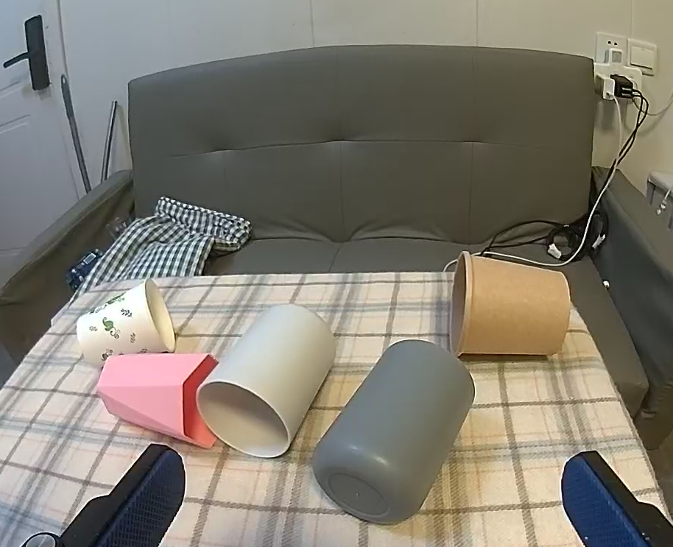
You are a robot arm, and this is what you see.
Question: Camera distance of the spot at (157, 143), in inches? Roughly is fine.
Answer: 43 in

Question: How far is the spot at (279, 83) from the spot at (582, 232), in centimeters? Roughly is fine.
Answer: 77 cm

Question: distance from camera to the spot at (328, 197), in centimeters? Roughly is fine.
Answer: 106 cm

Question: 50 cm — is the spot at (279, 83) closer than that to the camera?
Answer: No

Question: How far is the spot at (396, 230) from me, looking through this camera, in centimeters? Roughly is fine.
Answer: 105 cm

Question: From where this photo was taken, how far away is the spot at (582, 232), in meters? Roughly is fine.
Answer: 0.92 m

